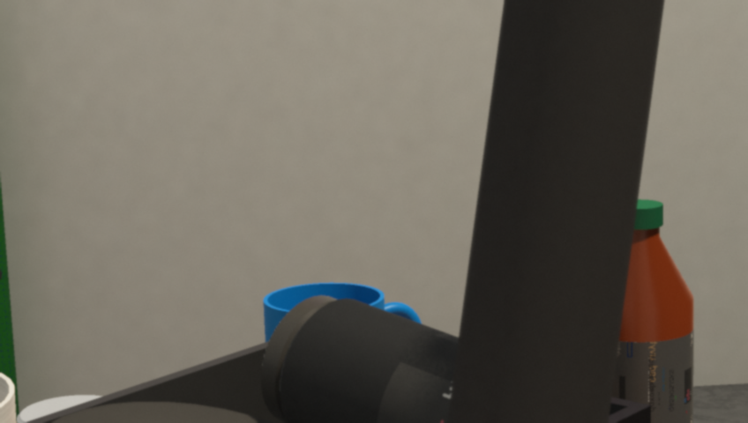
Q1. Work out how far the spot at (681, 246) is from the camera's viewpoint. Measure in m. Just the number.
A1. 4.220

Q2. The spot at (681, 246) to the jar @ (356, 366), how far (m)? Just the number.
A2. 3.412

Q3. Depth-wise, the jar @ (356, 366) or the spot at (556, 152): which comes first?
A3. spot at (556, 152)

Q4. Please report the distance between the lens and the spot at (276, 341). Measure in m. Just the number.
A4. 0.935

